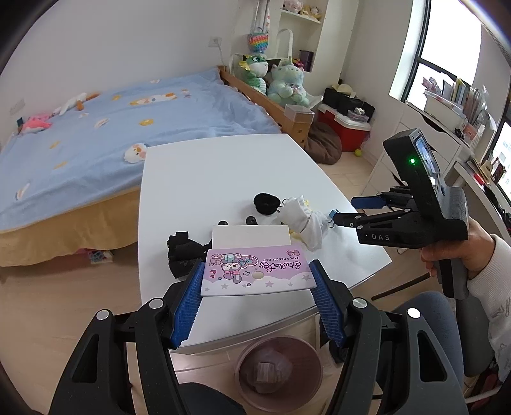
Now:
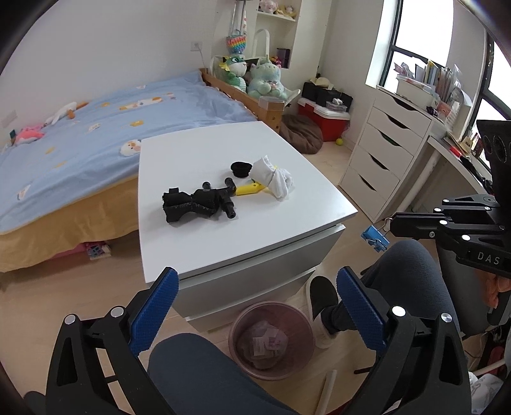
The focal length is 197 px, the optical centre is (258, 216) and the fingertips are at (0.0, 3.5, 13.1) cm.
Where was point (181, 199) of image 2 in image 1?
[192, 253]
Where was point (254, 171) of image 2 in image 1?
[284, 215]
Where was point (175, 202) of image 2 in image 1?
[184, 257]
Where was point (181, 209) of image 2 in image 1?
[191, 265]
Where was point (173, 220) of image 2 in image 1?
[180, 275]
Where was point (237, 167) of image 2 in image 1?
[262, 203]
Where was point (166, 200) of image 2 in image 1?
[173, 252]
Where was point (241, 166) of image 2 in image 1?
[267, 201]
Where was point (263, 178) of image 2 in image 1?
[296, 225]
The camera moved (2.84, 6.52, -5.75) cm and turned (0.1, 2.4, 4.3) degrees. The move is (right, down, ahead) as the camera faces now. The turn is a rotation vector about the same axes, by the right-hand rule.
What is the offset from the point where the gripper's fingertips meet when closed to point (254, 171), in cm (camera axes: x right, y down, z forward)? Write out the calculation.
Match in image 1: (284, 215)
Lens distortion: small
With the camera's turn undone = (284, 215) rotated by (-0.1, -2.4, -4.3) degrees = (276, 214)
Parallax in y = 214 − 171 = 43 px
Pixels from centre = 214 − 216 = -2 px
Depth = (focal length × move down − pixels from centre × move ahead) ÷ parallax = (197 × 6.52 − (-2) × (-5.75)) ÷ 43 = (1284.44 − 11.5) ÷ 43 = 1272.94 ÷ 43 = 29.6 cm
Right of the camera = (x − centre x) × depth ÷ focal length = (254 − 258) × 29.6 ÷ 197 = -0.6 cm
Down from the camera = (y − centre y) × depth ÷ focal length = (171 − 216) × 29.6 ÷ 197 = -6.8 cm
Offset = (right, down, depth) − fingertips = (-0.6, -6.8, 29.6) − (0.0, 3.5, 13.1) = (-0.6, -10.3, 16.5) cm
Would the fingertips close on that exact spot? no
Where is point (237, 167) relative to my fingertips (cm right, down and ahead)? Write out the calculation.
Match in image 1: (262, 203)
Lens distortion: small
With the camera's turn undone = (262, 203) rotated by (-0.1, -2.4, -4.3) degrees = (253, 203)
Parallax in y = 203 − 167 = 36 px
Pixels from centre = 203 − 216 = -13 px
Depth = (focal length × move down − pixels from centre × move ahead) ÷ parallax = (197 × 6.52 − (-13) × (-5.75)) ÷ 36 = (1284.44 − 74.75) ÷ 36 = 1209.69 ÷ 36 = 33.6 cm
Right of the camera ≈ -3.6 cm
Down from the camera ≈ -8.6 cm
Offset = (right, down, depth) − fingertips = (-3.6, -8.6, 33.6) − (0.0, 3.5, 13.1) = (-3.6, -12.1, 20.5) cm
Would the fingertips close on that exact spot? no
